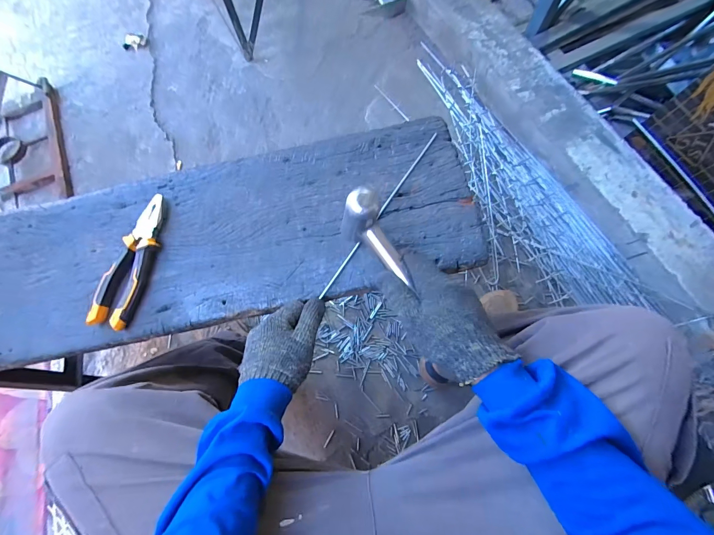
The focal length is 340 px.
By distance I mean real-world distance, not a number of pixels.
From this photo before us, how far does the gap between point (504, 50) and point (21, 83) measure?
151.3cm

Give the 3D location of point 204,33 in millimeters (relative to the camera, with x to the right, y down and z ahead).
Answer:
(-523, -801, 1148)

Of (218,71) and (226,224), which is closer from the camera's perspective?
(226,224)

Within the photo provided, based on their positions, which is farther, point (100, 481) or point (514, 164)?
point (514, 164)

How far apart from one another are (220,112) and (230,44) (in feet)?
0.880

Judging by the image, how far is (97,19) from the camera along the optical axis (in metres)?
1.207

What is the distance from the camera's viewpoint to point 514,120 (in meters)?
0.892

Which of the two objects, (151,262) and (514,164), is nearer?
(151,262)

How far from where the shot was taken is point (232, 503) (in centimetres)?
29.1

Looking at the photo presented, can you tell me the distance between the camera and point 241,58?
3.610ft

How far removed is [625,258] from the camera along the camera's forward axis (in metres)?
0.811

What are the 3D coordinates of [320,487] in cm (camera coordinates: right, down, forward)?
(-4.0, 23.7, 36.0)

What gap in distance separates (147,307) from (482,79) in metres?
0.972

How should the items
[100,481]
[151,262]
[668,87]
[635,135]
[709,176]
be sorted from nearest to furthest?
[100,481]
[151,262]
[709,176]
[635,135]
[668,87]

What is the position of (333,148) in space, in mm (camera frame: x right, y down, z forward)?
(-37, -184, 519)

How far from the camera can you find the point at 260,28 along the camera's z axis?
1116 mm

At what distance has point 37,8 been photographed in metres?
1.241

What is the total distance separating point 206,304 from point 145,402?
5.30 inches

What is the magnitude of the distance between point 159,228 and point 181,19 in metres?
1.107

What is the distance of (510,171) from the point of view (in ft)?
2.893

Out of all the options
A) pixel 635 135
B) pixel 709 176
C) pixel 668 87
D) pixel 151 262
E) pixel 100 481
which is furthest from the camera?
pixel 668 87

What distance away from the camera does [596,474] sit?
0.268m

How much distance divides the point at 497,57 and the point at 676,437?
0.937 m
